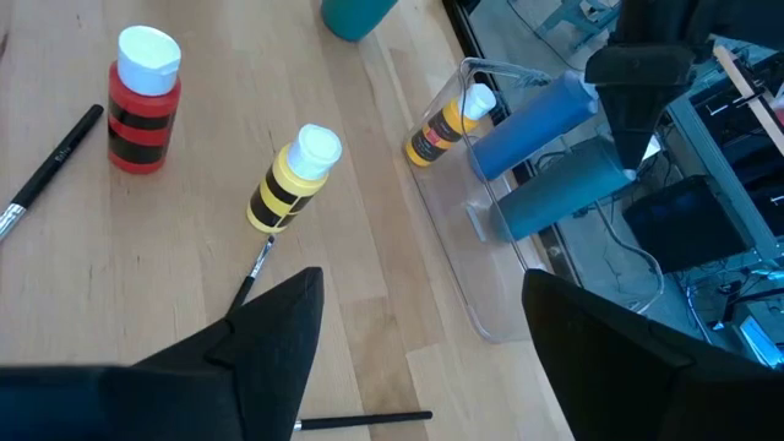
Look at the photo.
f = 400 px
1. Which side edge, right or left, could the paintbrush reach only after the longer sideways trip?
right
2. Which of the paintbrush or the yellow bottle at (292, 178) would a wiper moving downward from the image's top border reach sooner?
the yellow bottle
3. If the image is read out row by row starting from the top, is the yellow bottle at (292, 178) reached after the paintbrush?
no
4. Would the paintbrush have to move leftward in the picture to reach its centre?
no
